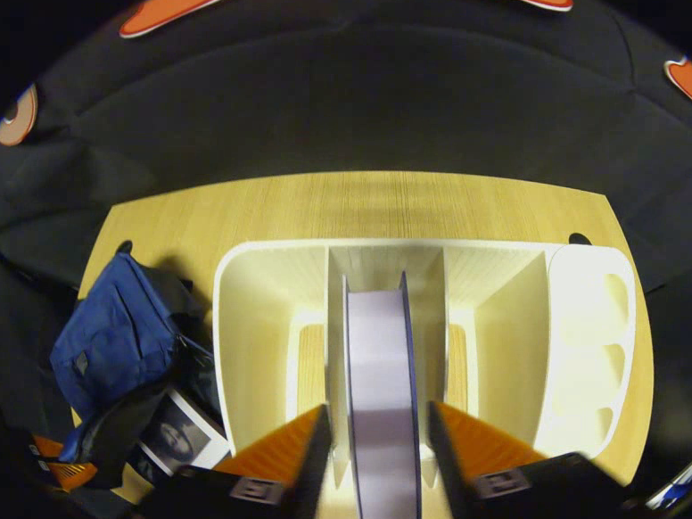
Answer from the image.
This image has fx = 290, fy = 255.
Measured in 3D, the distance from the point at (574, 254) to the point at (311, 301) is 26.9 cm.
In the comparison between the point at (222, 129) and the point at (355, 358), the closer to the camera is the point at (355, 358).
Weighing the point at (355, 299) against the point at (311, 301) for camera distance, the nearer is the point at (355, 299).
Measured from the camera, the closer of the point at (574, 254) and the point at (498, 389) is the point at (574, 254).
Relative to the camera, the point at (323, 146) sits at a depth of 36.5 cm.
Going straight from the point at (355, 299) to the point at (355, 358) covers 3.3 cm.
